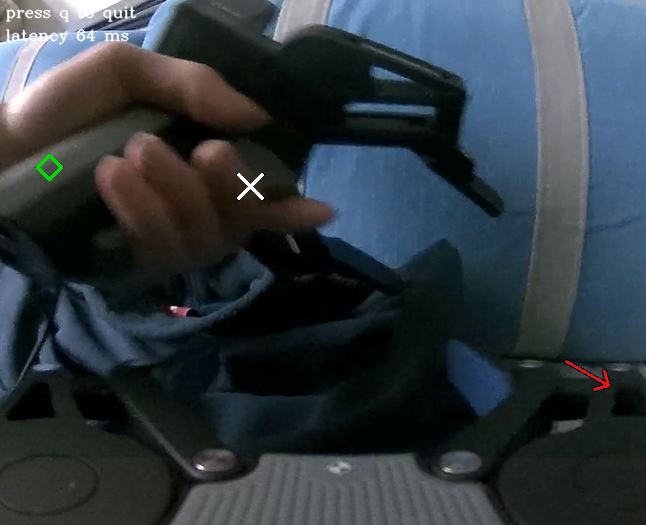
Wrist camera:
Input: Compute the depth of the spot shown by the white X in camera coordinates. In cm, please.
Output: 16.8 cm
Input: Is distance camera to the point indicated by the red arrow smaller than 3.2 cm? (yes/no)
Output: no
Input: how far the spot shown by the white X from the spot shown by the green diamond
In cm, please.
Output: 8.3 cm
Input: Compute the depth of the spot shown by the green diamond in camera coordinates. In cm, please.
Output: 12.7 cm
